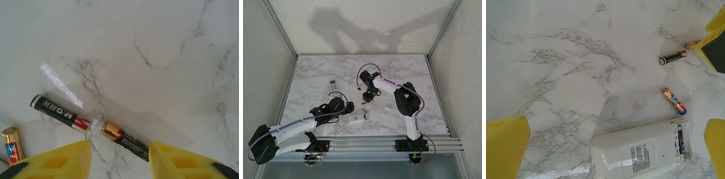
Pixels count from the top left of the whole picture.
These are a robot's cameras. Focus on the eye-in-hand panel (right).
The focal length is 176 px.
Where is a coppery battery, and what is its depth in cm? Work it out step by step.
Pixel: (674, 101)
Edge pixels: (663, 88), (684, 114)
Span in the image = √((684 - 663)² + (114 - 88)²) = 33 px
Actual span ≈ 4.4 cm
Distance from the camera = focal length × actual span / span in the image = 176 × 4.4 / 33 = 23.5 cm
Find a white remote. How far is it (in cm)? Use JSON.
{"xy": [640, 153], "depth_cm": 18.0}
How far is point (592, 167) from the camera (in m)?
0.175
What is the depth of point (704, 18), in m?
0.267
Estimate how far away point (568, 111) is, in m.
0.171
